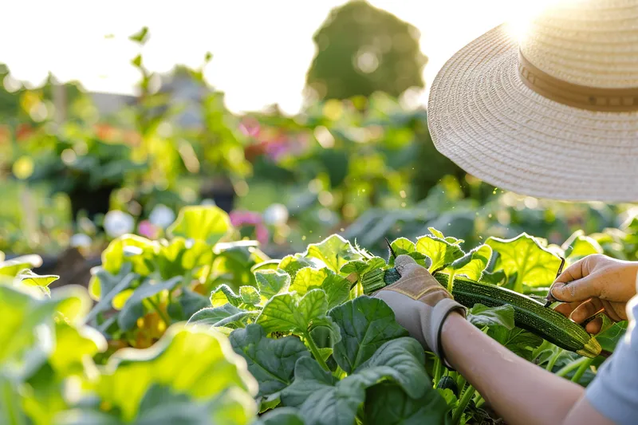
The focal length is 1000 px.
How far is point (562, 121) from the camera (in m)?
1.424
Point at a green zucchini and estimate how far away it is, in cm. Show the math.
Position in the image: (521, 312)
Edges: (391, 269), (600, 345)
Span in pixels = sqrt((600 - 391)^2 + (345 - 269)^2) = 222 px
Actual span: about 33.1 cm
Depth = focal length * actual span / span in pixels = 1000 * 33.1 / 222 = 149.1 cm
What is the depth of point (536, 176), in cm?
138.2
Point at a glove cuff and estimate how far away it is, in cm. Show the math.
Position in the image: (439, 325)
Edges: (435, 354), (448, 298)
Span in pixels = sqrt((448 - 435)^2 + (354 - 298)^2) = 57 px
Actual span: about 7.7 cm
Depth = focal length * actual span / span in pixels = 1000 * 7.7 / 57 = 135.1 cm
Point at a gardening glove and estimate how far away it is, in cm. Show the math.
Position in the image: (419, 303)
Edges: (396, 257), (448, 366)
Span in pixels = sqrt((448 - 396)^2 + (366 - 257)^2) = 121 px
Actual span: about 16.7 cm
Depth = focal length * actual span / span in pixels = 1000 * 16.7 / 121 = 138.0 cm
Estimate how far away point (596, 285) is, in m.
1.524
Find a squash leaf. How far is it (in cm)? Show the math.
Position in the image: (181, 375)
Edges: (85, 382), (251, 377)
Span in pixels = sqrt((251 - 85)^2 + (382 - 377)^2) = 166 px
Actual span: about 17.3 cm
Depth = focal length * actual span / span in pixels = 1000 * 17.3 / 166 = 104.2 cm
